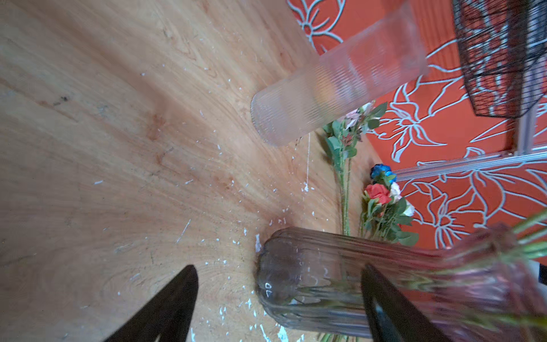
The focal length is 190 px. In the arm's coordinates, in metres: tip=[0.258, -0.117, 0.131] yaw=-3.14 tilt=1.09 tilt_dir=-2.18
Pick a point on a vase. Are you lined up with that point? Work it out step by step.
Vase: pixel (471, 286)
Going straight down, the gripper lands at: (174, 260)
Gap right in the image ≈ 0.100 m
Gap up in the image ≈ -0.011 m
Image right, in the arm's axes = (cos(yaw), sin(yaw)) = (cos(-3.14), sin(-3.14)) = (-1.000, -0.002)
Image up, in the arm's axes = (-sin(yaw), cos(yaw)) = (0.002, -1.000)
Move = gap right · image right + gap up · image up = 0.100 · (-1.000, -0.002) + (-0.011) · (0.002, -1.000) = (-0.100, 0.011) m
Goal = tip + move = (0.258, -0.117) + (-0.100, 0.011) = (0.158, -0.106) m
Length of the move = √((-0.100)² + 0.011²) = 0.101 m
Lined up (within 0.02 m)? 0.101 ≥ 0.02, so no
